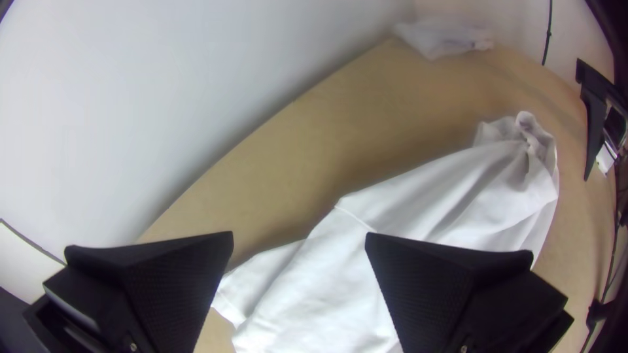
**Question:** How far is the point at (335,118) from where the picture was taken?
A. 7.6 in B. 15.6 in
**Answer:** B

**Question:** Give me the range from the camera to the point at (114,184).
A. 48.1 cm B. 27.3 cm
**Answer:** A

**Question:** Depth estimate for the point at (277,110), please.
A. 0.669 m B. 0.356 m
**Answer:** A

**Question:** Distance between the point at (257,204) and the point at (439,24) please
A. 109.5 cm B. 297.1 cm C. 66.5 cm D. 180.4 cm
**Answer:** C

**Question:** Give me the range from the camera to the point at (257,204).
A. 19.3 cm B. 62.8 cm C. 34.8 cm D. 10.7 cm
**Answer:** C

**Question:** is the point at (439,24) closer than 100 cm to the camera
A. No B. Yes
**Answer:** B

